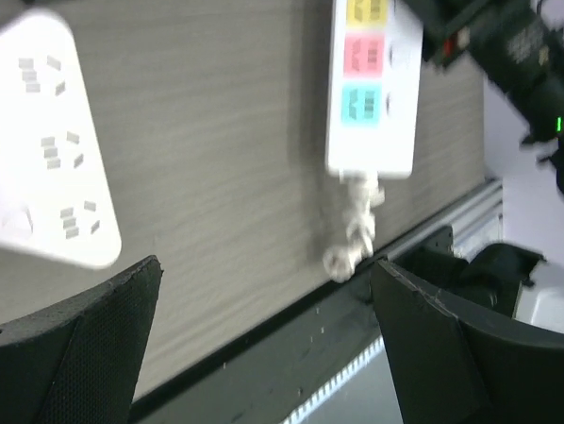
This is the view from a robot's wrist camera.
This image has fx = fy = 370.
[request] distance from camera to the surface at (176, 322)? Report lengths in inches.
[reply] 12.2 in
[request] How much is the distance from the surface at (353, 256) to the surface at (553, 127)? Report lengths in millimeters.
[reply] 206 mm
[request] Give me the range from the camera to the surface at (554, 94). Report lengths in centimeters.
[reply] 30.0 cm
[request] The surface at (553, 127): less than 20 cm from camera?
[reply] no
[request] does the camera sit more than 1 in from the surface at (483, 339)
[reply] yes
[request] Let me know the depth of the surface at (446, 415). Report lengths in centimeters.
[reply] 8.6 cm
